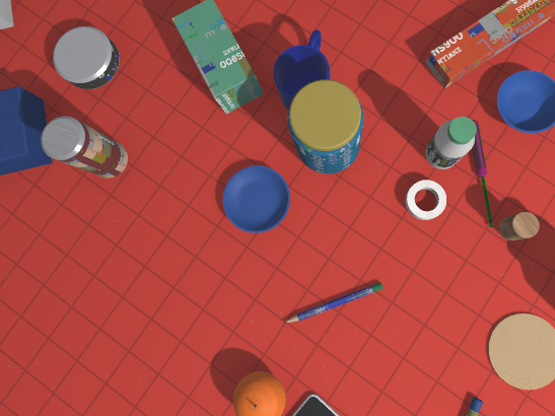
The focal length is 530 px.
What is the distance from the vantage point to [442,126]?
24.20 inches

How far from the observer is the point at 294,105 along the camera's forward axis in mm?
585

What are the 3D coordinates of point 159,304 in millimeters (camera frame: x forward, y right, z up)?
(728, -157, -129)

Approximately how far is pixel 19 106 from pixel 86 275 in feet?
0.801

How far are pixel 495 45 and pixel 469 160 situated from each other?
0.158 metres

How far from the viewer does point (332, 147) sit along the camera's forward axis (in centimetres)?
57.6

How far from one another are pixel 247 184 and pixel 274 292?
0.498 ft

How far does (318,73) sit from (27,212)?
17.86 inches

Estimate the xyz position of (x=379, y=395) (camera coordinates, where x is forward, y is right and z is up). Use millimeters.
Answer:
(680, 132, -239)

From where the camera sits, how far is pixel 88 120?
0.771 meters

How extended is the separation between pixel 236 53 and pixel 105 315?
0.393 meters

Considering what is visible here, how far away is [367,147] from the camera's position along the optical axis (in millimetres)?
717

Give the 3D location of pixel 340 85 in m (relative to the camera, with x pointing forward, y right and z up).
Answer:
(0.581, 0.071, 0.138)

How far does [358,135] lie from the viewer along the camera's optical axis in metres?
0.592

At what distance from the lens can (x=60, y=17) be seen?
795mm

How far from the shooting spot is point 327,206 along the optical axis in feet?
2.346

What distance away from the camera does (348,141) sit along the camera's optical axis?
58.1 centimetres
